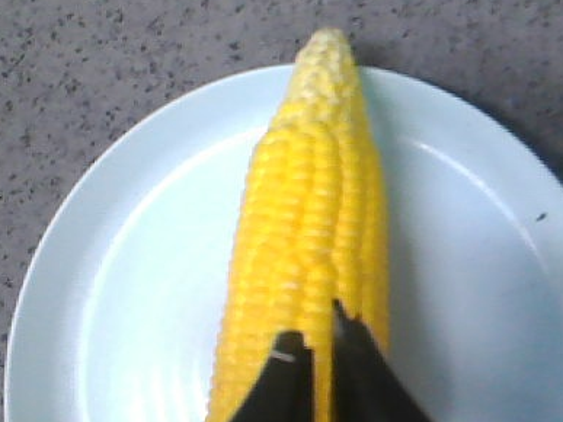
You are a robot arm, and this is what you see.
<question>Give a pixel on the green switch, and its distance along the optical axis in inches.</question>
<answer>green switch not found</answer>
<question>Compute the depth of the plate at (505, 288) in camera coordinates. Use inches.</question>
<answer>8.2</answer>
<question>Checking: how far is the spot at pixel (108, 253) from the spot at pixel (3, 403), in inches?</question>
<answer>2.5</answer>
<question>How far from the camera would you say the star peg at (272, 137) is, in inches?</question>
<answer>can't see any star peg</answer>
